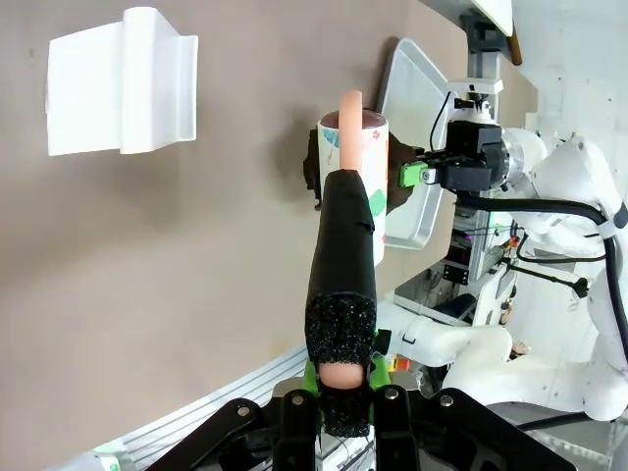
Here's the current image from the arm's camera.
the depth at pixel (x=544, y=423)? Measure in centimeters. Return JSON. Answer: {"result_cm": 59}
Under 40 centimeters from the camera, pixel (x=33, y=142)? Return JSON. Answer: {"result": true}
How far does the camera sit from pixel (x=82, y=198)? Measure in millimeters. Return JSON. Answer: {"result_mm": 274}
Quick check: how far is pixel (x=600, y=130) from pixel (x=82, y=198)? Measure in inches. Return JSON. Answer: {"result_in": 151}
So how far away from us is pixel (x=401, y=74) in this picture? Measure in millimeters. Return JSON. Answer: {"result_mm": 571}
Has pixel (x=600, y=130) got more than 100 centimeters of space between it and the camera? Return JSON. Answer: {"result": true}
